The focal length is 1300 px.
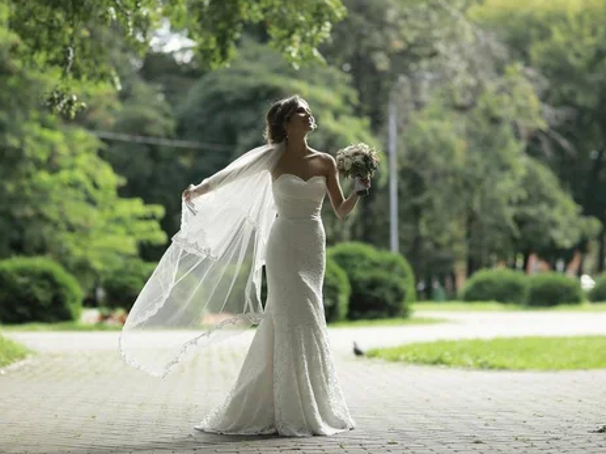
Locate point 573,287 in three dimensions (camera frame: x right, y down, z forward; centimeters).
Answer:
(926, 206, 4469)

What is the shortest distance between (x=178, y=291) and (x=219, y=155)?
3984 centimetres

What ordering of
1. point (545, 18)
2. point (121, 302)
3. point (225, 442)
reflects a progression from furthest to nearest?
point (545, 18) → point (121, 302) → point (225, 442)

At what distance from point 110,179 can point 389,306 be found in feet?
45.7

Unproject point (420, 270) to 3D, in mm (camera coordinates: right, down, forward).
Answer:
(5374, 1970, 59588)

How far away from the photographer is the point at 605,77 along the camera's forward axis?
6063 centimetres

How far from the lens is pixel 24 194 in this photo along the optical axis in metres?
42.4

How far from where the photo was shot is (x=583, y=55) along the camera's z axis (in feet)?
205

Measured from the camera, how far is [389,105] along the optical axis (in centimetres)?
4812

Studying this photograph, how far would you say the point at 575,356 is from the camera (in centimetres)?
1819

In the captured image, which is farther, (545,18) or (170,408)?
(545,18)

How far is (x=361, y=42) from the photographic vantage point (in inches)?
1781

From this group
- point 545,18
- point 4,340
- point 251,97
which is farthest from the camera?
point 545,18

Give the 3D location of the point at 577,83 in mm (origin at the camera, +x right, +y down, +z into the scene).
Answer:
(13054, -6839, 62030)

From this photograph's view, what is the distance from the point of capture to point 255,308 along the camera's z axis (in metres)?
11.0

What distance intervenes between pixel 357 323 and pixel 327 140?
44.0 feet

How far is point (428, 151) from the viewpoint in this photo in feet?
165

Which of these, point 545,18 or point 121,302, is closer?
point 121,302

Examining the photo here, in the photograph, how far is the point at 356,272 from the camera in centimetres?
3222

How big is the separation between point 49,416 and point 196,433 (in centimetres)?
208

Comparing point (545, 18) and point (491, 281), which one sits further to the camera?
point (545, 18)

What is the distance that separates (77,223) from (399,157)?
14.5 metres

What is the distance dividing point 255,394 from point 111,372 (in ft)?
23.8
